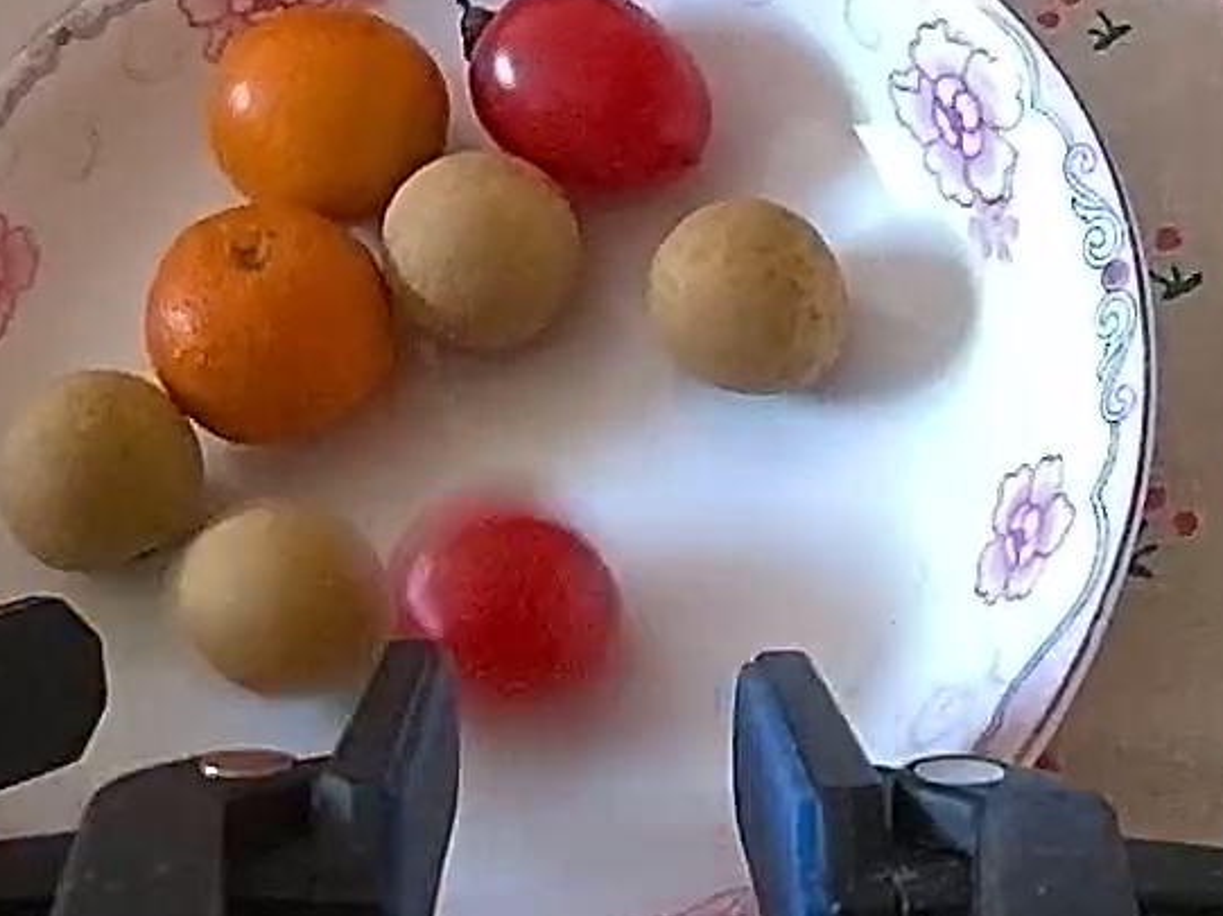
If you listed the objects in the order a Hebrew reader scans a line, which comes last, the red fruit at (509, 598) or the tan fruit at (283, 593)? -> The tan fruit.
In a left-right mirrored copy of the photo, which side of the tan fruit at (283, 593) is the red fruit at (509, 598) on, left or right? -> Left.
